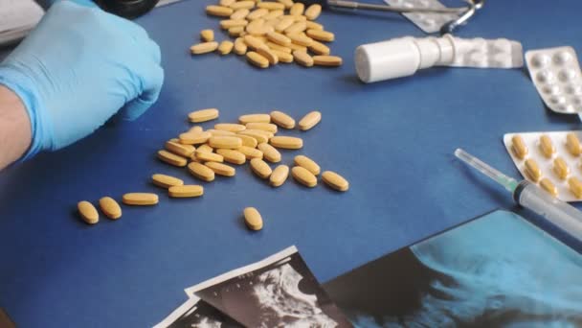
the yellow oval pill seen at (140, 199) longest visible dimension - 1.9 centimetres
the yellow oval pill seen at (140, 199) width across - 0.7 centimetres
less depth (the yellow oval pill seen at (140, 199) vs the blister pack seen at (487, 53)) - the yellow oval pill
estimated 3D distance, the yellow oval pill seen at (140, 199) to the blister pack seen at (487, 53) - 25.3 centimetres
